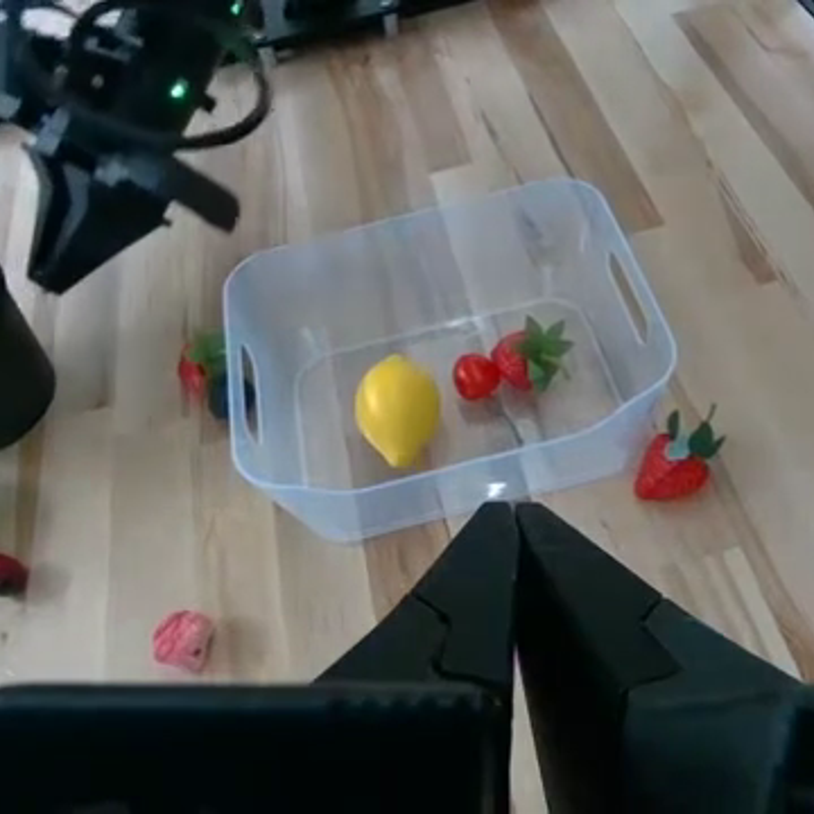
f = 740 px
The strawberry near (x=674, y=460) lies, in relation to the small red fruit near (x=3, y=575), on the right side of it in the image.
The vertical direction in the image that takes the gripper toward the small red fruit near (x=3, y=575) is down.
